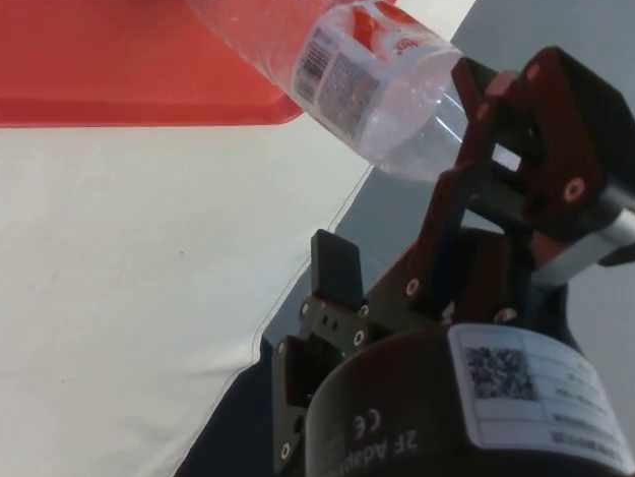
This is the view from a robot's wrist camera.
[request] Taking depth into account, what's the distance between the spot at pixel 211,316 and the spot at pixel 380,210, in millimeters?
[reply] 597mm
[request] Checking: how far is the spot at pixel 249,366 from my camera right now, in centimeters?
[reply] 95.1cm
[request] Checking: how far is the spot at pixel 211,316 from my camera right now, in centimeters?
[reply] 71.8cm
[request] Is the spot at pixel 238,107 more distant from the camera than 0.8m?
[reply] no
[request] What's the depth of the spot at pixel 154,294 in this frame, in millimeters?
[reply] 586mm
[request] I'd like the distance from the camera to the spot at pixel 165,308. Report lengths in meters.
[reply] 0.621m
